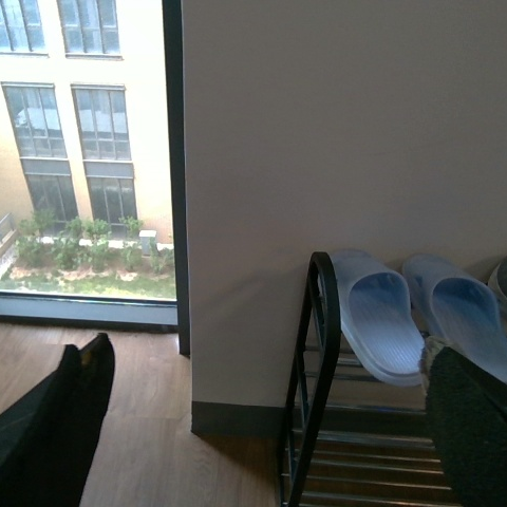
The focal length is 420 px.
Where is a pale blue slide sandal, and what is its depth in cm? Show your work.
Location: (379, 330)
Opposite edges: (342, 328), (409, 308)
Size in the image = sqrt((409 - 342)^2 + (328 - 308)^2) = 70 px
Physical size: about 8.4 cm
Distance from the camera = focal length * physical size / size in the image = 420 * 8.4 / 70 = 50.4 cm
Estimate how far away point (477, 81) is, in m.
0.48
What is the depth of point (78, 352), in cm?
8.9
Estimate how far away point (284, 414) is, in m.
0.83
